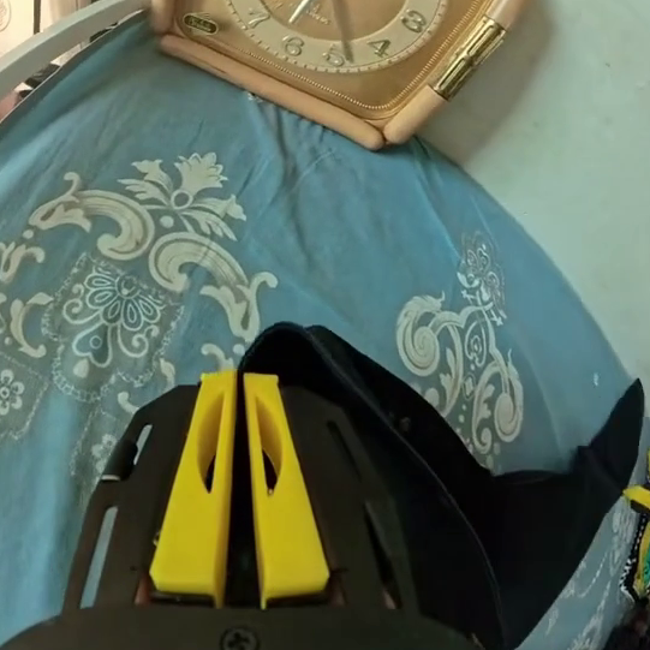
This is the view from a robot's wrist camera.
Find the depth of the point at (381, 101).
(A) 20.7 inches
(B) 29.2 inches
(A) 20.7 inches
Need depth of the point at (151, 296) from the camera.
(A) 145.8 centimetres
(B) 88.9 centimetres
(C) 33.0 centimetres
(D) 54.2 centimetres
(C) 33.0 centimetres
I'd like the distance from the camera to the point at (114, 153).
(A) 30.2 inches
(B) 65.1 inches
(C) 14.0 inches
(C) 14.0 inches
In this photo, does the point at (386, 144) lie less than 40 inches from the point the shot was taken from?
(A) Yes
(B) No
(A) Yes
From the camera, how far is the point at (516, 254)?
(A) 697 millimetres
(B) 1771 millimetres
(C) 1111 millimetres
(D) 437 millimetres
(A) 697 millimetres
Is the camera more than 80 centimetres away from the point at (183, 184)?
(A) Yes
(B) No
(B) No
